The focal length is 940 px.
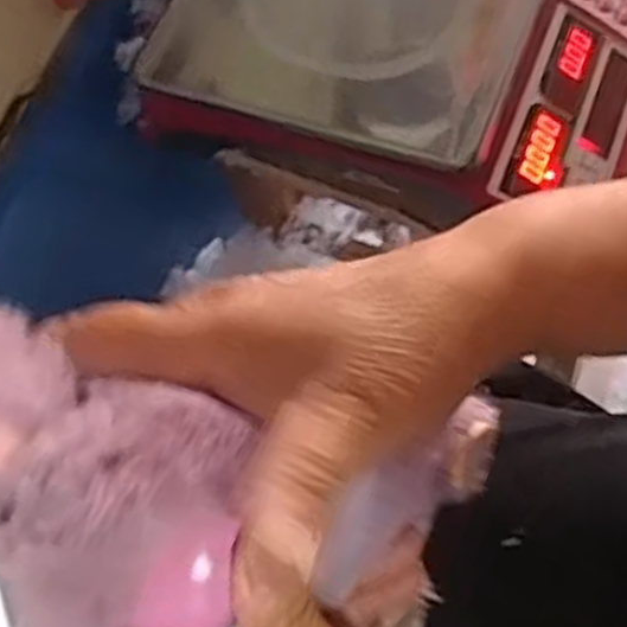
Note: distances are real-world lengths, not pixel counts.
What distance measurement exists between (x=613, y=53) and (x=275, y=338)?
459 mm

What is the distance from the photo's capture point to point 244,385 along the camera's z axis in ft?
0.837

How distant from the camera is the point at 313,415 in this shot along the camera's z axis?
0.239 m

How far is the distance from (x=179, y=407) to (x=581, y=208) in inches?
5.26

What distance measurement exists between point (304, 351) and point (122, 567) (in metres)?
0.067

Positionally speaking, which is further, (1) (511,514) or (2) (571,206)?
(1) (511,514)

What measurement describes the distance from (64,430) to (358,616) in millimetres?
117

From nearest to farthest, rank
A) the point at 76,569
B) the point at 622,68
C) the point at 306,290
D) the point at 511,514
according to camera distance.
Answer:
1. the point at 76,569
2. the point at 306,290
3. the point at 511,514
4. the point at 622,68

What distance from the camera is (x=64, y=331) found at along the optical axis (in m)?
0.265

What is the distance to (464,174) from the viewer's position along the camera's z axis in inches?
21.73

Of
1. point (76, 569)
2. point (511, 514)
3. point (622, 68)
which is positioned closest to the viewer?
point (76, 569)

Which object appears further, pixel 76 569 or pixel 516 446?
pixel 516 446

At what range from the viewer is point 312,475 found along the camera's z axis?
226 millimetres

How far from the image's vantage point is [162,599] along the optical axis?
0.260 metres

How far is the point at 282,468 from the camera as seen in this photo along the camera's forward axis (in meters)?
0.225

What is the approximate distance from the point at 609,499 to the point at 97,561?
0.902 feet

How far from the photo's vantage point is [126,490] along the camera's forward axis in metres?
0.233

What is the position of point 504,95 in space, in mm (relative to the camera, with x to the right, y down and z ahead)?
(122, -139, 581)

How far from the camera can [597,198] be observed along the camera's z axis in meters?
0.286

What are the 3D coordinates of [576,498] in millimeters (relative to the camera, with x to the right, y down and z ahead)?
(126, 88, 436)

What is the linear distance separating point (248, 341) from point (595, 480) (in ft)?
0.823

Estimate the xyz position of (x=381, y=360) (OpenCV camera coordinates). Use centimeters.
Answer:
(1.9, 1.2, 24.9)
